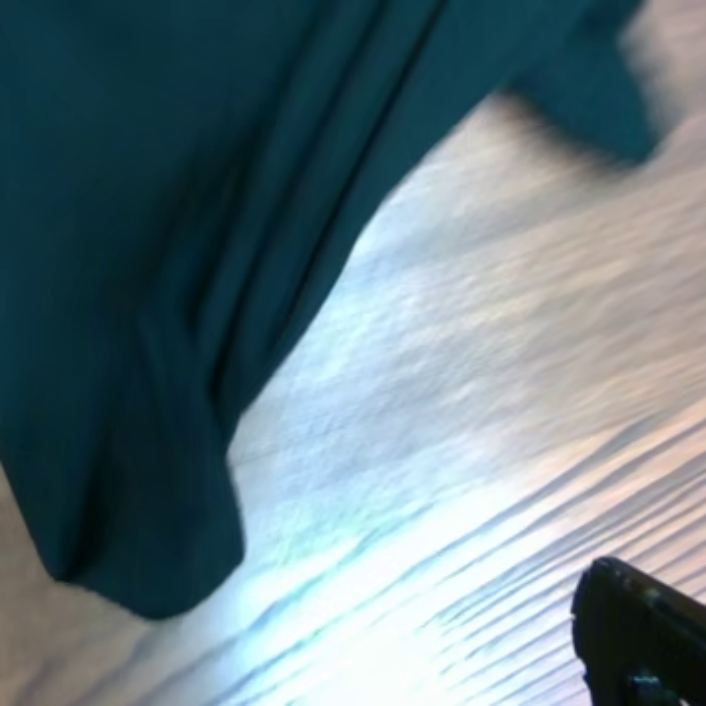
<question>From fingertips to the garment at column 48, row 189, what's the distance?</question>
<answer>About 149 millimeters.</answer>
